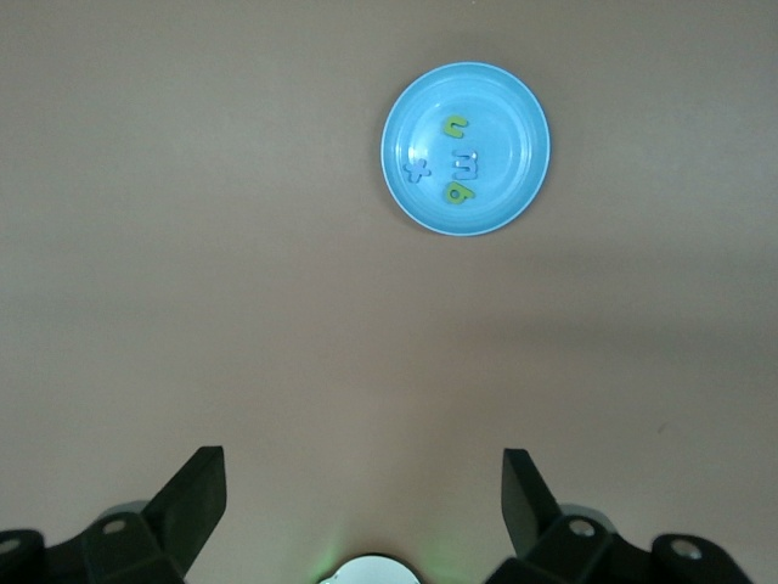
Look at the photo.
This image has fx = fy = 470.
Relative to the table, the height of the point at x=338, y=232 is 0cm.
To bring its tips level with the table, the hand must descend 47cm.
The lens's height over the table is 61cm.
